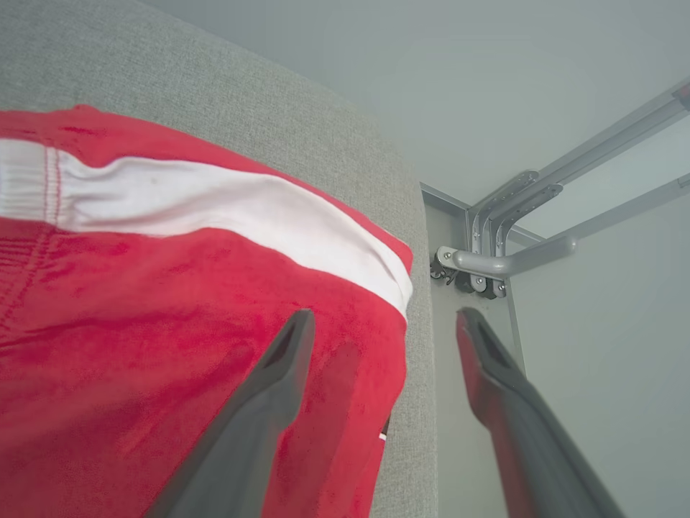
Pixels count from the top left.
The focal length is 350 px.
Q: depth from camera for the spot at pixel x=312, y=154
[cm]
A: 27.0 cm
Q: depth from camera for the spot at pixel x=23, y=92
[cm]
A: 19.6 cm
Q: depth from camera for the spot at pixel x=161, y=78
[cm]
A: 24.1 cm
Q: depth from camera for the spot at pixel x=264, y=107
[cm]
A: 27.1 cm
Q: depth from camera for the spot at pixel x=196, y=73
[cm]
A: 25.7 cm
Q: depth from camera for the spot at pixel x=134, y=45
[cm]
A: 24.4 cm
